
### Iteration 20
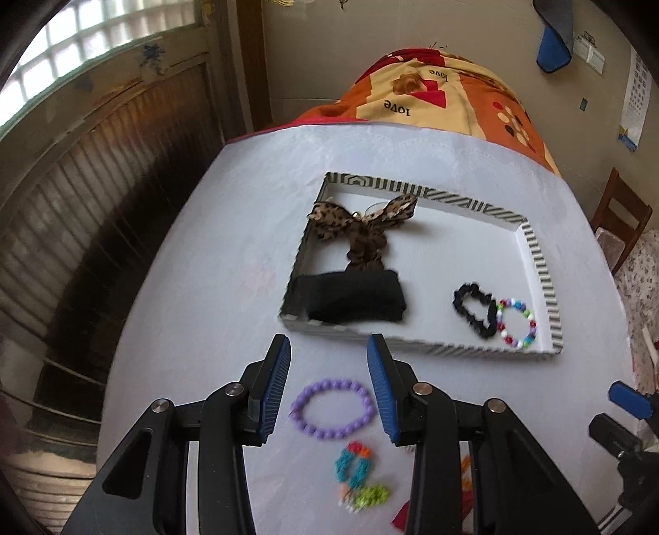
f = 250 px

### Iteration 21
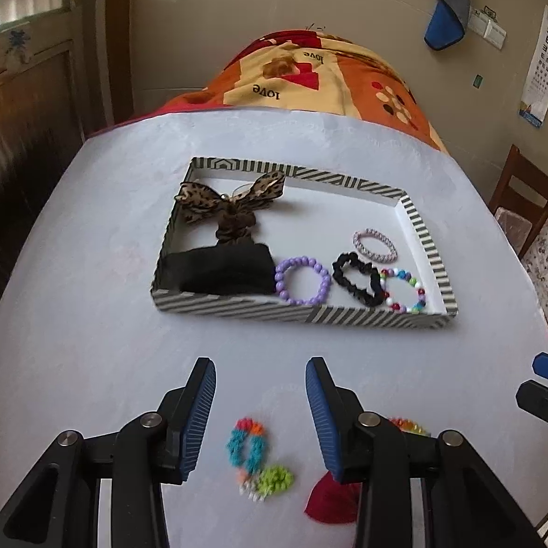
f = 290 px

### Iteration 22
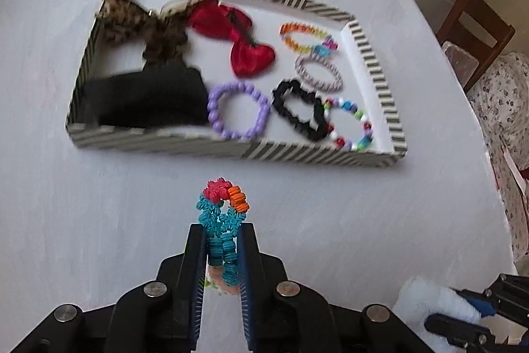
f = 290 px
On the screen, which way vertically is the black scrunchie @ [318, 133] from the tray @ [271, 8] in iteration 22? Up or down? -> down
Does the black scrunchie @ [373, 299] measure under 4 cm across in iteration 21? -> no
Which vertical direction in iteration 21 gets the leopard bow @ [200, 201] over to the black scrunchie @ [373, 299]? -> down
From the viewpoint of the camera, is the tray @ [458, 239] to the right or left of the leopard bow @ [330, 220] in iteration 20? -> right
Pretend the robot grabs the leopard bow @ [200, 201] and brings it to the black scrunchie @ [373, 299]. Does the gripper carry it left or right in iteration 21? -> right
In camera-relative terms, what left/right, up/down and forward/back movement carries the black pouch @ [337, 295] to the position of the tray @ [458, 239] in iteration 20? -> 17.3 cm to the right, then 7.1 cm up, then 8.6 cm forward
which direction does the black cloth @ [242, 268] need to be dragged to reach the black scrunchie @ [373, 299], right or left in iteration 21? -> right
